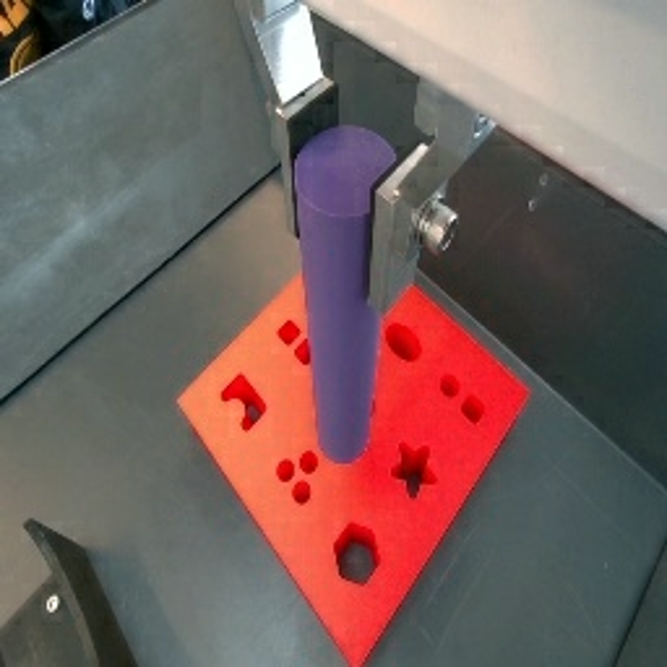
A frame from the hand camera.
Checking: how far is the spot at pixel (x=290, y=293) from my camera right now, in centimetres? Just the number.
42.0
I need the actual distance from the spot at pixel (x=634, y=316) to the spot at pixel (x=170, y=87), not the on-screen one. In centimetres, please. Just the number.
53.5
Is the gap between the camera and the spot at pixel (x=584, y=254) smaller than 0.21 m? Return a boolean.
False
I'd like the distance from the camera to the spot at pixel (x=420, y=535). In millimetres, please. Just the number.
314
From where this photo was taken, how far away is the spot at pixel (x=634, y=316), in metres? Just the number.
0.332
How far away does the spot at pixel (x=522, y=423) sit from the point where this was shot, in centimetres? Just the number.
40.1
